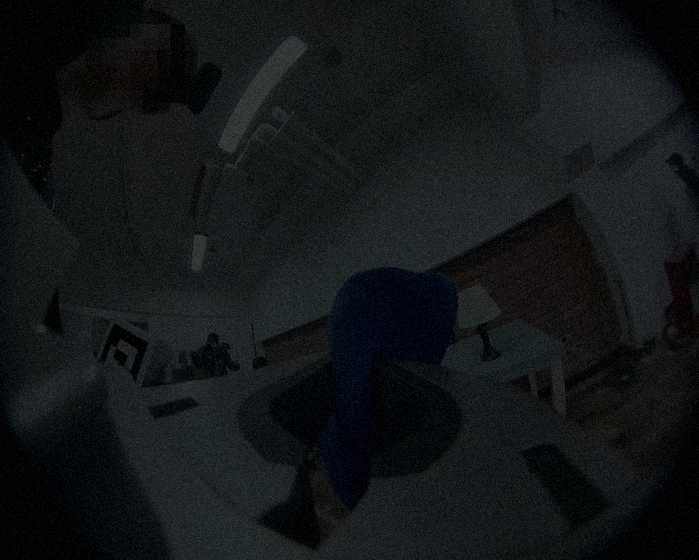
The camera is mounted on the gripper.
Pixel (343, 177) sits 6 ft from the camera.
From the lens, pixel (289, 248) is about 10 ft away.
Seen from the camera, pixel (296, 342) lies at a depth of 9 ft.
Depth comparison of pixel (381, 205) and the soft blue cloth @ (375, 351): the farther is pixel (381, 205).
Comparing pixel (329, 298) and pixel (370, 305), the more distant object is pixel (329, 298).
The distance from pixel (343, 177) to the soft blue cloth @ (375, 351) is 7 ft.
